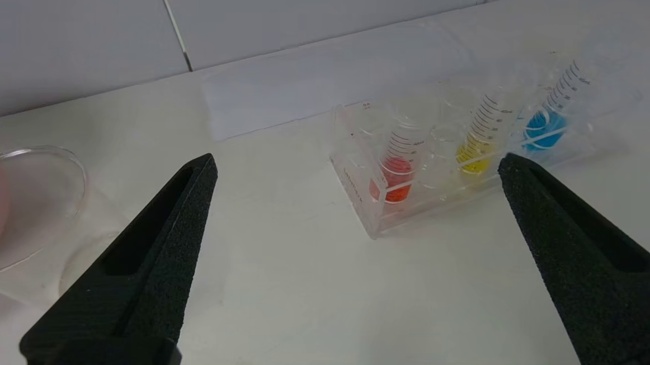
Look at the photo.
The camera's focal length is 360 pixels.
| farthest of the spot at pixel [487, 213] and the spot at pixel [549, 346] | the spot at pixel [487, 213] |
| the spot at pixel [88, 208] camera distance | 0.311 m |
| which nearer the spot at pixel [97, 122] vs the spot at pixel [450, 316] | the spot at pixel [450, 316] |
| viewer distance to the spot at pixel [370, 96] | 0.384 m |
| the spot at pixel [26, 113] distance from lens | 0.371 m |
